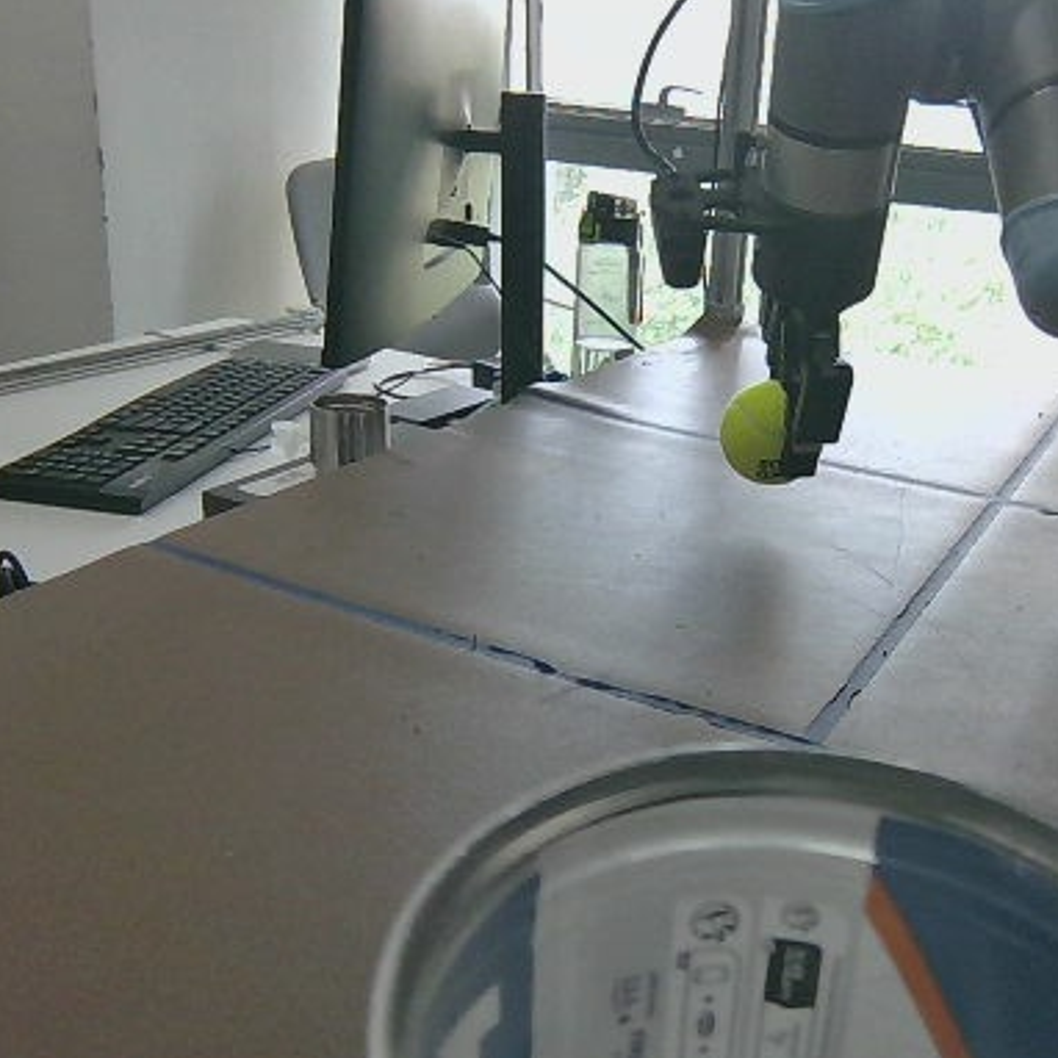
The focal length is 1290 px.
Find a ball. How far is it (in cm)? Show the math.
Position in the image: (751, 427)
Edges: (751, 387), (757, 484)
Apparent size = sqrt((757 - 751)^2 + (484 - 387)^2) = 97 px
True size: about 6.0 cm
Depth = focal length * true size / apparent size = 1290 * 6.0 / 97 = 79.8 cm
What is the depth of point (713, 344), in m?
1.311
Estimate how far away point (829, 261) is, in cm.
69.7
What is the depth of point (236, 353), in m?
1.456
